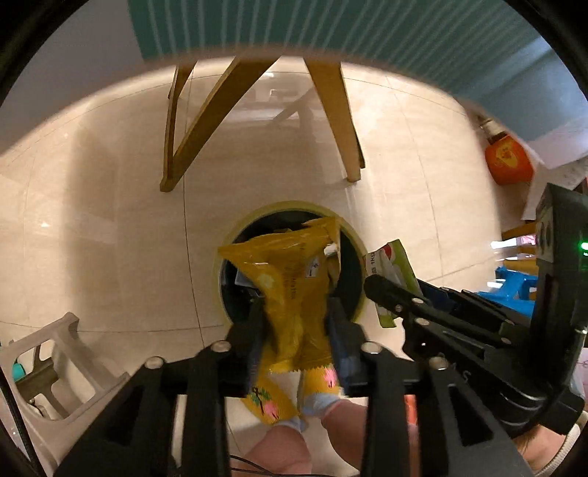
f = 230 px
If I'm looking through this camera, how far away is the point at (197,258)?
roughly 49.4 centimetres
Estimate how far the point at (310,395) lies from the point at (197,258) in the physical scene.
roughly 42.6 centimetres
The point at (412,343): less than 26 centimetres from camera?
yes
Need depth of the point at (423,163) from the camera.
roughly 63.7 centimetres
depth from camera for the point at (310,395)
roughly 46.5 centimetres
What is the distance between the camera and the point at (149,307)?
roughly 46.2 centimetres
